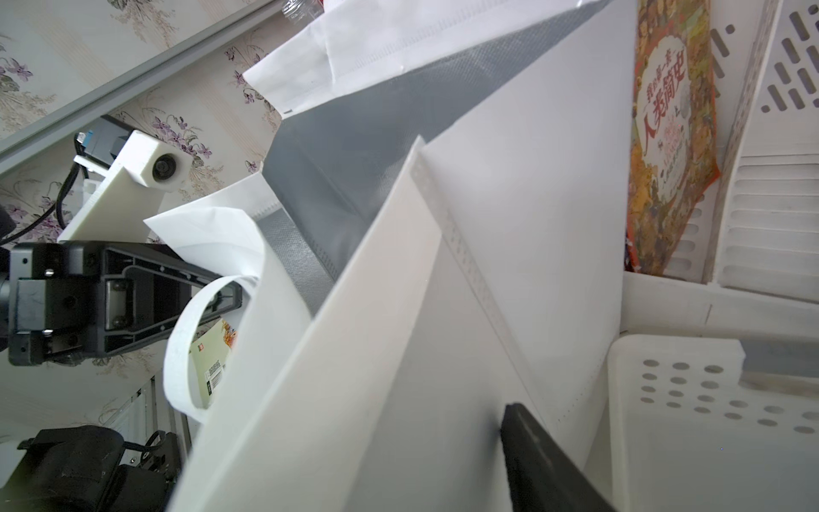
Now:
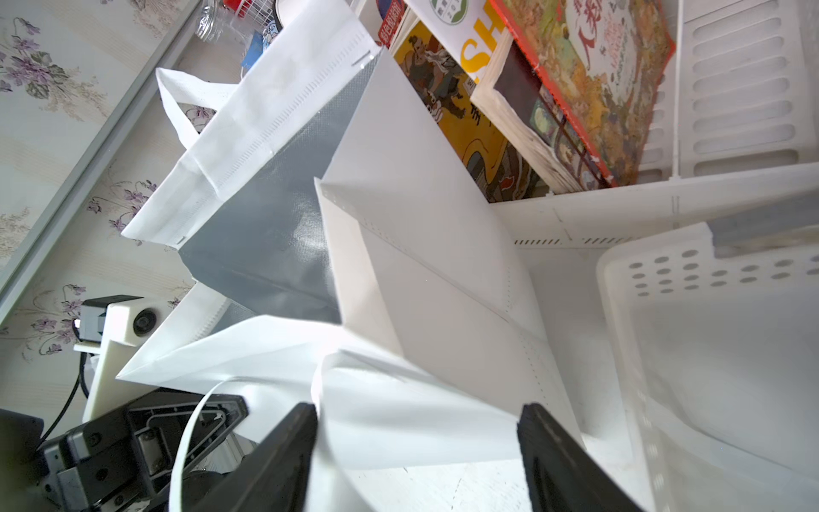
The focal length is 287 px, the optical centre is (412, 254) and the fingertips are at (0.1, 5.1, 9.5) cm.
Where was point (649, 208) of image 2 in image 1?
[677, 307]
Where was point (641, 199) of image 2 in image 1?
[673, 295]
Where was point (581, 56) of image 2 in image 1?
[641, 140]
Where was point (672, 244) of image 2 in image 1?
[698, 352]
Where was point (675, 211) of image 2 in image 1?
[704, 321]
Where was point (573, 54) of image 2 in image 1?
[635, 134]
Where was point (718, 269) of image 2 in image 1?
[738, 399]
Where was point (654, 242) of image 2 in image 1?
[679, 344]
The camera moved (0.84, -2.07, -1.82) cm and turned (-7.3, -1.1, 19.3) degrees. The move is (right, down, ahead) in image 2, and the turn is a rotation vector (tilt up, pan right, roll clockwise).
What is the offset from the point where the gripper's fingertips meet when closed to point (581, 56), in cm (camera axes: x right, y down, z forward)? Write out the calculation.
Same point in image 1: (641, 140)
Lens distortion: small, but non-square pixels can throw off triangulation
Depth by eye ~ 21.8 cm
Right of the camera ~ 12.9 cm
Down from the camera ~ -14.1 cm
Offset = (right, down, depth) - fingertips = (12.9, -14.1, 21.8) - (0.1, 5.1, 9.5) = (12.8, -19.2, 12.3) cm
Between the fingers? no
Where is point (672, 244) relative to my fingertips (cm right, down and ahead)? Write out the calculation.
Same point in image 1: (698, 352)
Lens distortion: small
With the camera's turn undone = (698, 352) rotated by (7.3, 1.1, -19.3) degrees = (716, 215)
Disparity in x = 716 - 672 = 44 px
Pixels from centre = 716 - 412 = 304 px
Depth = (focal length * move right - pixels from centre * move ahead) / disparity = (287 * 0.84 - 304 * (-1.82)) / 44 = (241.08 - (-553.28)) / 44 = 794.36 / 44 = 18.1 cm
Right of the camera = (x - centre x) * depth / focal length = (672 - 412) * 18.1 / 287 = 16.4 cm
Down from the camera = (y - centre y) * depth / focal length = (244 - 254) * 18.1 / 287 = -0.6 cm
Offset = (right, down, depth) - fingertips = (16.4, -0.6, 18.1) - (0.1, 5.1, 9.5) = (16.3, -5.7, 8.6) cm
Between the fingers? no
